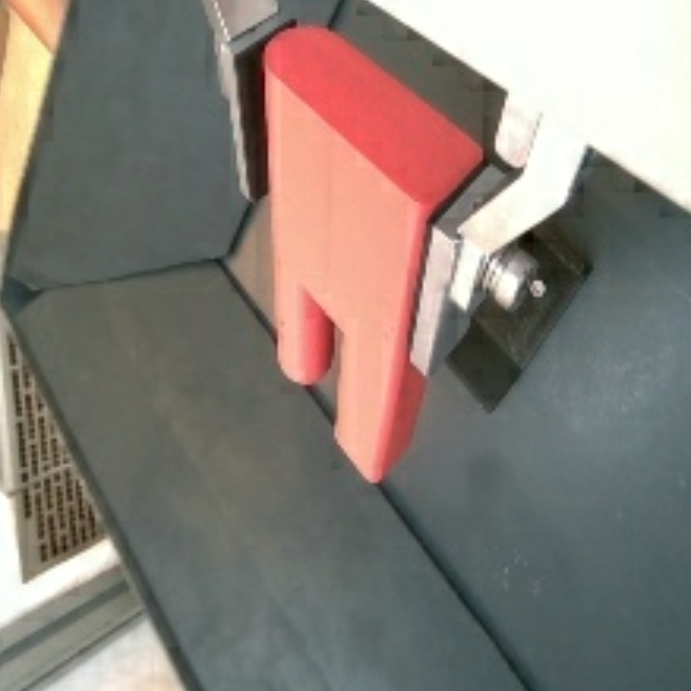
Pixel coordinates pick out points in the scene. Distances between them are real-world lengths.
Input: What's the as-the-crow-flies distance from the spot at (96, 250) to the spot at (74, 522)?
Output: Straight-line distance, the spot at (96, 250) to the spot at (74, 522): 51.2 centimeters.
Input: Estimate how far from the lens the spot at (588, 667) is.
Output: The spot at (588, 667) appears at a camera distance of 39.3 centimeters.
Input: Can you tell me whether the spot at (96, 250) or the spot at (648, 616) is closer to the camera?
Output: Of the spot at (96, 250) and the spot at (648, 616), the shallower in depth is the spot at (648, 616).
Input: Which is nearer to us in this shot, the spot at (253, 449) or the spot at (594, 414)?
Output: Of the spot at (253, 449) and the spot at (594, 414), the camera is closer to the spot at (594, 414).
